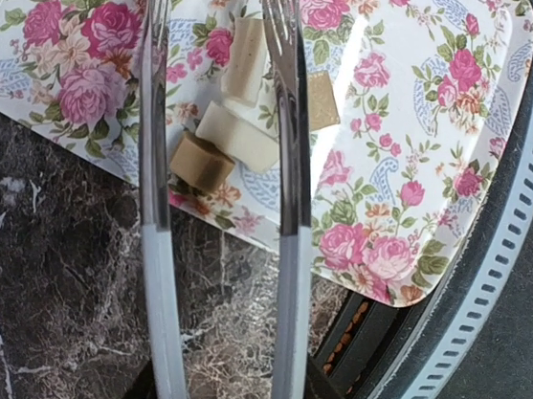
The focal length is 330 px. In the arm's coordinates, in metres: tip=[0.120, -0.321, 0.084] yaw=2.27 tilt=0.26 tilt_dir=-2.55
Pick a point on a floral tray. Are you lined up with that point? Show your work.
Floral tray: pixel (421, 41)
Where the gripper would land: (225, 273)
Offset right in the image ~ 0.104 m
Offset up in the image ~ 0.120 m
Image right, in the arm's axes = (cos(yaw), sin(yaw)) = (cos(2.27), sin(2.27)) = (-0.644, 0.765)
Image up, in the arm's axes = (-sin(yaw), cos(yaw)) = (-0.765, -0.644)
Move = offset right * image right + offset up * image up = 0.104 * (-0.644, 0.765) + 0.120 * (-0.765, -0.644) = (-0.159, 0.002) m
Goal = tip + move = (0.120, -0.321) + (-0.159, 0.002) = (-0.039, -0.319) m
Length of the move = sqrt((-0.159)**2 + 0.002**2) = 0.159 m
Lined up (within 0.02 m)? 0.159 >= 0.02, so no
